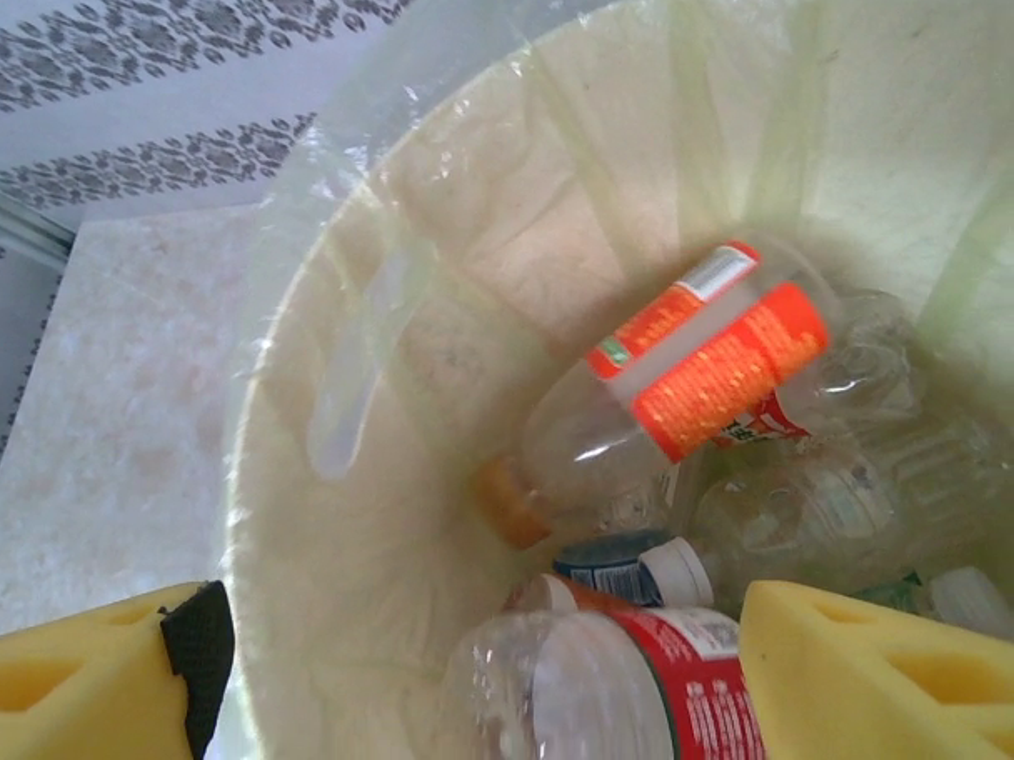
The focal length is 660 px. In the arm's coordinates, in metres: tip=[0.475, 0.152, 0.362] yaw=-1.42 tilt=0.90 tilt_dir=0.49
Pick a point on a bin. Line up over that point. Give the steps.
Bin: pixel (449, 177)
Going straight down, the gripper lands at: (621, 620)
Offset right in the image ≈ -0.038 m
Offset up in the image ≈ 0.133 m
Image right, in the arm's axes = (cos(yaw), sin(yaw)) = (cos(-1.42), sin(-1.42)) = (0.150, -0.989)
Image up, in the arm's axes = (-sin(yaw), cos(yaw)) = (0.989, 0.150)
Move = offset right * image right + offset up * image up = -0.038 * (0.150, -0.989) + 0.133 * (0.989, 0.150) = (0.126, 0.058) m
Goal = tip + move = (0.475, 0.152) + (0.126, 0.058) = (0.601, 0.210) m
Distance to move = sqrt(0.126^2 + 0.058^2) = 0.139 m
Lined up to begin with (within 0.02 m)? 0.139 >= 0.02, so no
